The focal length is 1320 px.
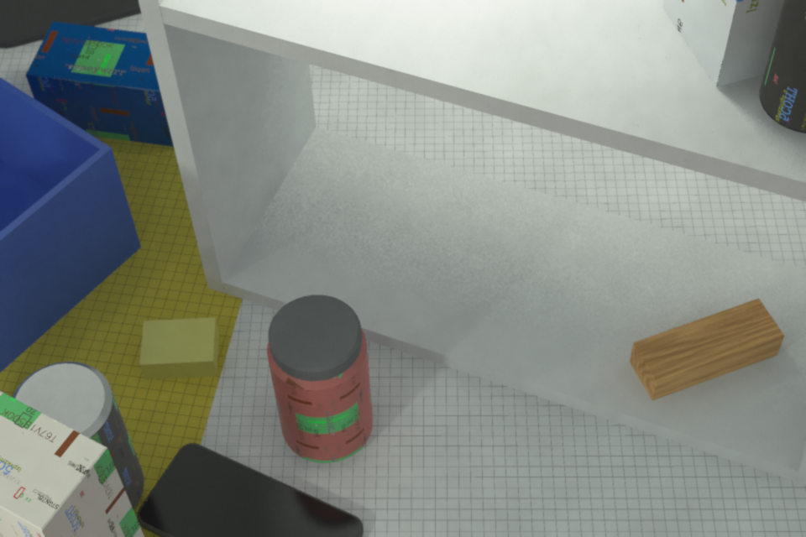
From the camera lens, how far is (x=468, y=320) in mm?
1004

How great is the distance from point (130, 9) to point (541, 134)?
40.6cm

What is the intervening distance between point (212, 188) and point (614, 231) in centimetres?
32.2

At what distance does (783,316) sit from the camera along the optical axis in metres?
0.999

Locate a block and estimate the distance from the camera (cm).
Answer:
(180,348), 98.8 cm

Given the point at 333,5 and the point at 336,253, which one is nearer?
the point at 333,5

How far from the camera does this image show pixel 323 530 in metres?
0.910

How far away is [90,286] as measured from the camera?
3.421 ft

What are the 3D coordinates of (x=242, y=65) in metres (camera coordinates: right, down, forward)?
(-0.115, -0.146, 0.945)

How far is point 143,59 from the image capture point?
1.106 m

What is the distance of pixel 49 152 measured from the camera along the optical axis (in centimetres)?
104.8

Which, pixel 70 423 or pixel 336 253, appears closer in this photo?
pixel 70 423

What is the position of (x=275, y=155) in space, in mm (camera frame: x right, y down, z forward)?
(-102, -91, 1059)

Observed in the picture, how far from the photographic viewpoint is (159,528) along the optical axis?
91.4cm

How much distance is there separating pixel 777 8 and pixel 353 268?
1.400ft

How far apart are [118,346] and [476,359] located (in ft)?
0.903

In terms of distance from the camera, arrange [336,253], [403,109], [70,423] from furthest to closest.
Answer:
[403,109], [336,253], [70,423]

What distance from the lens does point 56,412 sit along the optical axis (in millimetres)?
840
